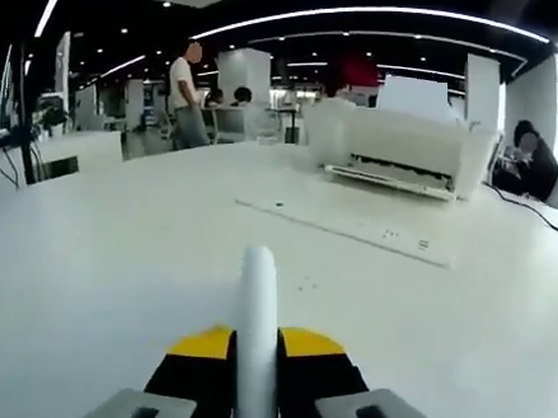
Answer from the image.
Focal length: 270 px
1. The surface at x=54, y=183 is how far from the surface at x=106, y=154?
roughly 1.530m
2. The surface at x=318, y=214 is how far from the surface at x=398, y=386?
roughly 0.252m
3. The surface at x=328, y=174 is how far from the surface at x=301, y=278?
roughly 0.381m
